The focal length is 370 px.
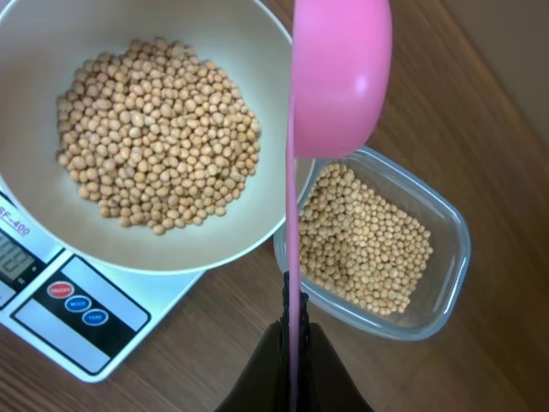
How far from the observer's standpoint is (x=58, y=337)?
251 mm

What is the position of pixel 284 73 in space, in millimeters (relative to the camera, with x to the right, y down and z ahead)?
(6, -81, 228)

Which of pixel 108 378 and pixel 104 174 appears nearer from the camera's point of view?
pixel 104 174

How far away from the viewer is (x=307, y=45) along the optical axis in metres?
0.114

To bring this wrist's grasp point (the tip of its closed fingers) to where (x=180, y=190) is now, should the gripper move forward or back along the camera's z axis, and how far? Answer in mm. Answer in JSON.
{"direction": "forward", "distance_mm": 151}

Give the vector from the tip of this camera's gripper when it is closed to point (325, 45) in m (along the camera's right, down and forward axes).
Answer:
(0.010, -0.084, 0.019)

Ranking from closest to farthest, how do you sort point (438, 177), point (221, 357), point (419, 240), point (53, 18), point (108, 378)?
point (53, 18) < point (108, 378) < point (221, 357) < point (419, 240) < point (438, 177)

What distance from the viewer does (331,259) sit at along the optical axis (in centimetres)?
29.5

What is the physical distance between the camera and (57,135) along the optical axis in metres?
0.227

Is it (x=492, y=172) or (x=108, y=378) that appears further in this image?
(x=492, y=172)

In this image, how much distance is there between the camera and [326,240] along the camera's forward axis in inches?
11.53

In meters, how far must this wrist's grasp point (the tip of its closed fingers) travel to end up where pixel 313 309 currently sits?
0.241

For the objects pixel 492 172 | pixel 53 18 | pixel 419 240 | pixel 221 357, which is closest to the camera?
pixel 53 18

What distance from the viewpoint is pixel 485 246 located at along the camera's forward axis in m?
0.397

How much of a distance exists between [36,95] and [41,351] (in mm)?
162

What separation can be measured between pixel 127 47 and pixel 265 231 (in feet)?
0.492

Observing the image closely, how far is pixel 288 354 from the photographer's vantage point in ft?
0.246

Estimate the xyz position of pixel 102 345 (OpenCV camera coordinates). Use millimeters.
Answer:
(-116, 94, 257)

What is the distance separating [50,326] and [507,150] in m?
0.472

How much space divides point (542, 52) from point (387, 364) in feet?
1.160

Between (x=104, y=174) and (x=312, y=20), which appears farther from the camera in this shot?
(x=104, y=174)

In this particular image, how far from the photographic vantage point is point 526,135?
16.82 inches

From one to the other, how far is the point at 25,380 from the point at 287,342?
261 mm

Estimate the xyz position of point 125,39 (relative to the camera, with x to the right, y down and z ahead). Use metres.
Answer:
(-0.094, -0.106, 0.240)

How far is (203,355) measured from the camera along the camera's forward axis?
0.295 m

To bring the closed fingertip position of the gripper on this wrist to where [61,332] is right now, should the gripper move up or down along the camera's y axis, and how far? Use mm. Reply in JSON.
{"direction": "down", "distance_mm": 49}

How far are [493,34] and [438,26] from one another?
0.060 metres
